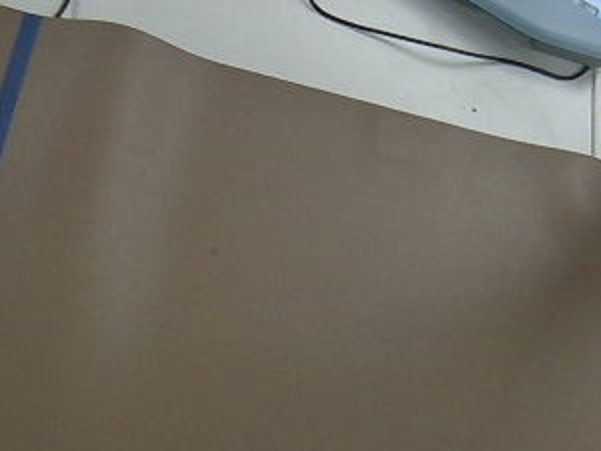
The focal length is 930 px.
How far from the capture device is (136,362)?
0.447m

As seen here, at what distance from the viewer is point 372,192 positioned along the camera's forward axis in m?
0.521

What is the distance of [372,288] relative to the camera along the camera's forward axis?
0.497 m

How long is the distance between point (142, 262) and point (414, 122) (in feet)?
0.602

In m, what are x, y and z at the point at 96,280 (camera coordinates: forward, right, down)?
(0.458, -0.100, 0.027)

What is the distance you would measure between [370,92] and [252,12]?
3.99 inches

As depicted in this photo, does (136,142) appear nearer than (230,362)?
No

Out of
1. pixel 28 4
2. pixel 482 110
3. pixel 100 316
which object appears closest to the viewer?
pixel 100 316

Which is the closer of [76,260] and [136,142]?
[76,260]

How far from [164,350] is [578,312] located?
237mm

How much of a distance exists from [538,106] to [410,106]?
107 mm

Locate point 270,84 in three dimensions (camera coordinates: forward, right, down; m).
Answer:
(0.530, -0.017, -0.079)

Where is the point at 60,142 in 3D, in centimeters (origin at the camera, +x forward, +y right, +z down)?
(48.2, -12.3, -4.2)

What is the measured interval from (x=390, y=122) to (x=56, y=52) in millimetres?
189

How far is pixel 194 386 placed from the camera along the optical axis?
17.74 inches

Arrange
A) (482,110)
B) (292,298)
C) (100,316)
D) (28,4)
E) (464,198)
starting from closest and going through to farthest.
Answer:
(100,316), (292,298), (464,198), (28,4), (482,110)

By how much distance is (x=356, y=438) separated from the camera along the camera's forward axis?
0.461m

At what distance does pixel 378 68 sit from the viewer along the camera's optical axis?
0.685 m

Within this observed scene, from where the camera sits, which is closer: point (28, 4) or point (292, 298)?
point (292, 298)

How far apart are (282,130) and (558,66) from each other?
0.309m

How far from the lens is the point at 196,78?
0.518 metres

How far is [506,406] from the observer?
1.608ft

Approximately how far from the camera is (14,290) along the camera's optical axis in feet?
1.462
